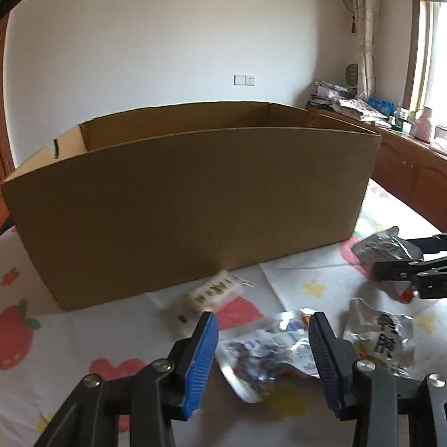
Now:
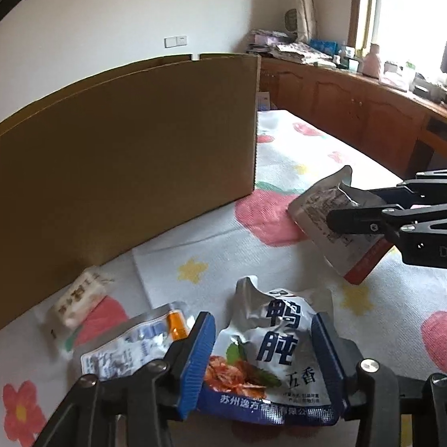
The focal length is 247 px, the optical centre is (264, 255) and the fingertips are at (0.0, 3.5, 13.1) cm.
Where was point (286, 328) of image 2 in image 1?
[390, 333]
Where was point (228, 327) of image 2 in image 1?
[345, 330]
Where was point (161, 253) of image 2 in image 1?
[287, 272]
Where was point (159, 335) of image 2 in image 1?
[299, 330]
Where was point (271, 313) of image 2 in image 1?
[380, 322]
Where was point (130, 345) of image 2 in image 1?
[274, 335]
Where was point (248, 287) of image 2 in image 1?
[361, 305]
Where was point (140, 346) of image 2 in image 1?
[288, 335]
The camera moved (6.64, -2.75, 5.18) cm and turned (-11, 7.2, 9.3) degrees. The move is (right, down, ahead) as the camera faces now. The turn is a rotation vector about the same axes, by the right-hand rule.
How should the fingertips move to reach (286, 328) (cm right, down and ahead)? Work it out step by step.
Same point in image 1: (390, 333)
Lens distortion: too large to triangulate
Depth: about 11.7 cm
Right of the camera = (x - centre x) * depth / focal length = (286 - 264) * 11.7 / 247 = 1.0 cm
Down from the camera = (y - centre y) * depth / focal length = (328 - 255) * 11.7 / 247 = 3.5 cm
Offset = (right, down, depth) - fingertips = (1.0, 3.5, 11.7) - (0.0, 3.5, 13.1) = (1.0, 0.0, -1.4) cm
Between the fingers? yes
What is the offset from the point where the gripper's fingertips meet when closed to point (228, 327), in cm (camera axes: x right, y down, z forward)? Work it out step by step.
Same point in image 1: (345, 330)
Lens distortion: too large to triangulate
Depth: about 12.6 cm
Right of the camera = (x - centre x) * depth / focal length = (228 - 264) * 12.6 / 247 = -1.8 cm
Down from the camera = (y - centre y) * depth / focal length = (327 - 255) * 12.6 / 247 = 3.7 cm
Offset = (right, down, depth) - fingertips = (-1.8, 3.7, 12.6) - (0.0, 3.5, 13.1) = (-1.8, 0.2, -0.5) cm
Between the fingers? yes
